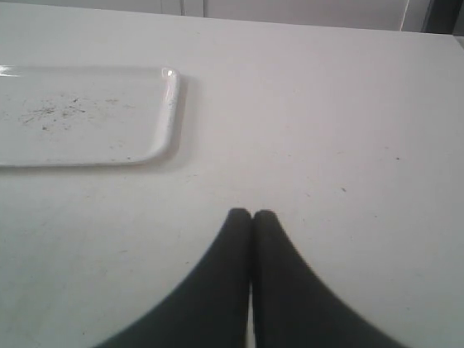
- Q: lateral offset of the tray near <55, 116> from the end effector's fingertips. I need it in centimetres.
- left: 20.9 cm
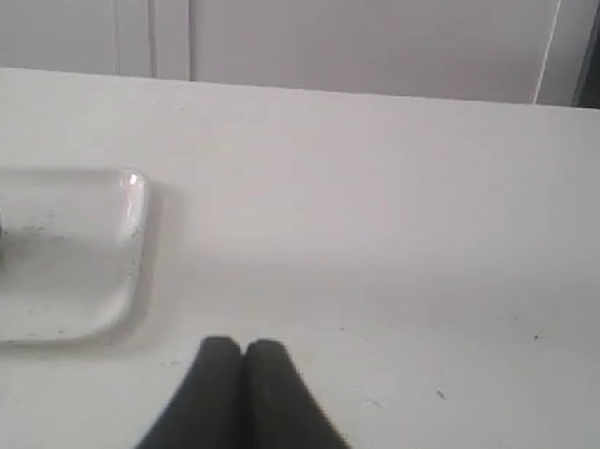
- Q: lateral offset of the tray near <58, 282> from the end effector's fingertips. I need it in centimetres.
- left: 10.7 cm
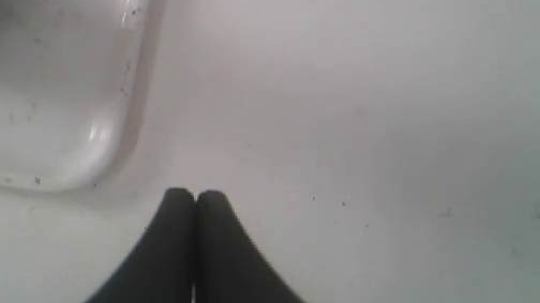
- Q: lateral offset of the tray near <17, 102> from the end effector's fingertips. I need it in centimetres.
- left: 9.0 cm
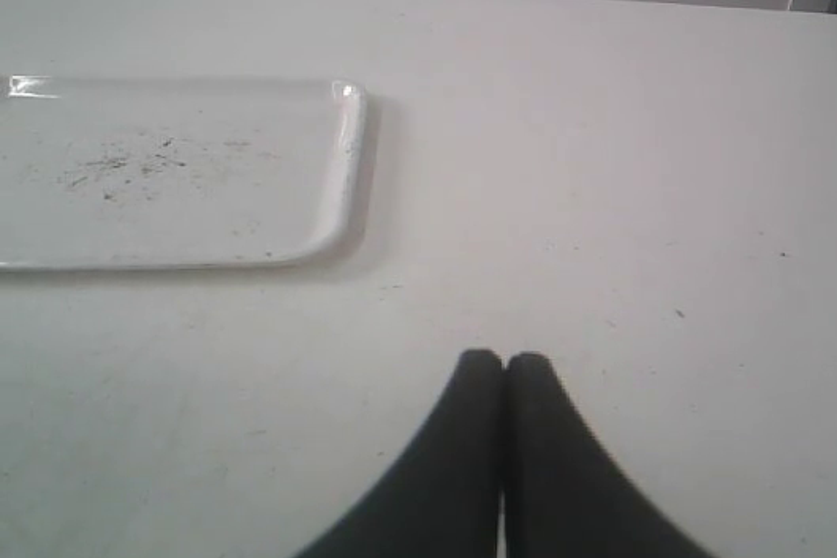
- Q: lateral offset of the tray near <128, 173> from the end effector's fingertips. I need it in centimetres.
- left: 20.9 cm
